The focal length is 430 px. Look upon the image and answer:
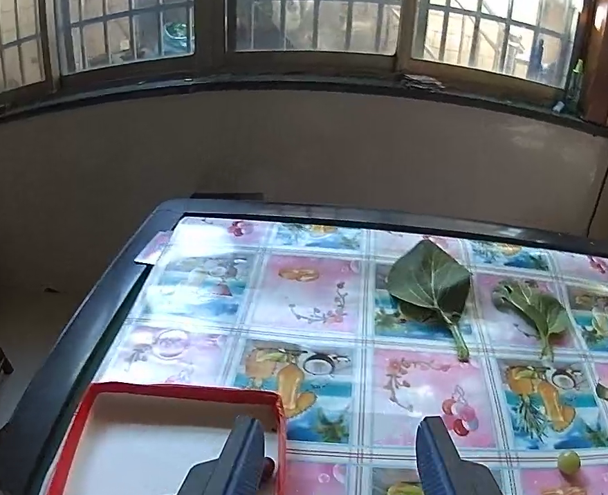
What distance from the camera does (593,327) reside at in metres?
0.49

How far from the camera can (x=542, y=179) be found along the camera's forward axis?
1297 millimetres

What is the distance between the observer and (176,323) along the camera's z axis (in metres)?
0.50

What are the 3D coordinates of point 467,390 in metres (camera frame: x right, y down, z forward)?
(0.173, 0.148, 0.408)

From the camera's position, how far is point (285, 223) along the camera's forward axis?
0.67m

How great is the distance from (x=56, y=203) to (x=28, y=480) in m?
1.41

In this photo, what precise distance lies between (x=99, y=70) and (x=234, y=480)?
1.63 metres

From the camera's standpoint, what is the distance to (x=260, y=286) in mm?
551

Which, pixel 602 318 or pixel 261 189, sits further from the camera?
pixel 261 189

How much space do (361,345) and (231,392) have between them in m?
0.16

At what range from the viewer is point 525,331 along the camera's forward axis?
485 mm

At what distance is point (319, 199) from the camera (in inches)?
55.51

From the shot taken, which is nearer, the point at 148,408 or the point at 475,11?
the point at 148,408

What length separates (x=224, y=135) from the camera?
131.8cm

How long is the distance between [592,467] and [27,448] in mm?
577

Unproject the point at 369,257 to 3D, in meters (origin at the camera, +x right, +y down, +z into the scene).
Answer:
(0.091, 0.013, 0.591)

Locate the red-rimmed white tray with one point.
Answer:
(179,395)

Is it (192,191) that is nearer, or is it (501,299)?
(501,299)
